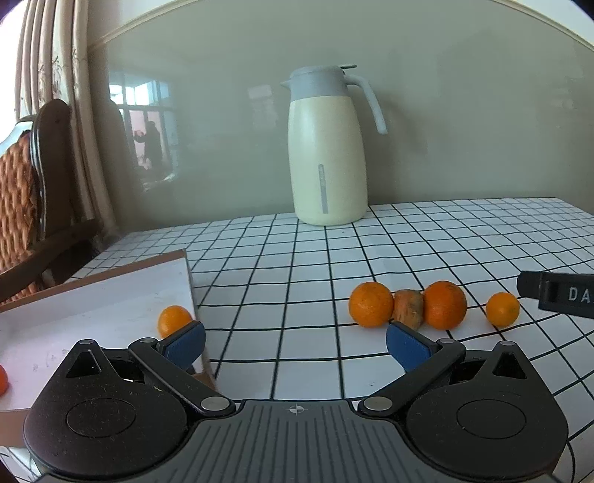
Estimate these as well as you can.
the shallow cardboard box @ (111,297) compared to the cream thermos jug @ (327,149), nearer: the shallow cardboard box
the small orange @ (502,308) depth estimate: 17.5 centimeters
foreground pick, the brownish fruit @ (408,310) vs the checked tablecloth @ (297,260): the brownish fruit
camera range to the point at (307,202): 45.2 centimeters
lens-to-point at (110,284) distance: 28.4 centimeters
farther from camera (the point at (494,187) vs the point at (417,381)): the point at (494,187)
